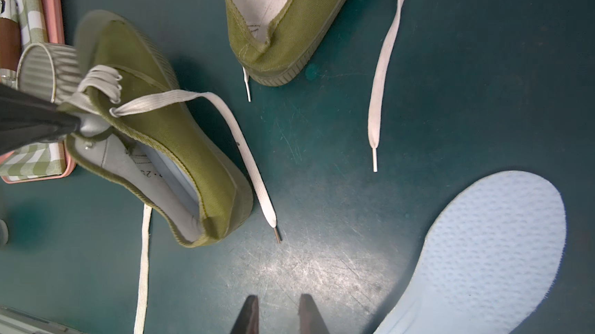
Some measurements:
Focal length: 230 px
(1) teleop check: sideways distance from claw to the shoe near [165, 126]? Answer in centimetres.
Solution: 9.4 cm to the left.
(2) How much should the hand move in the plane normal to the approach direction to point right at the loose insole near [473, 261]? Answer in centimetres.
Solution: 16.7 cm to the right, 5.6 cm down.
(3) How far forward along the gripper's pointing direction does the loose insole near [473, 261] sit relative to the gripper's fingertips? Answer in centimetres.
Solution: 8.3 cm.
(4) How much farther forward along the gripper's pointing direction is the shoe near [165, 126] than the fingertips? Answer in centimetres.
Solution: 13.7 cm.
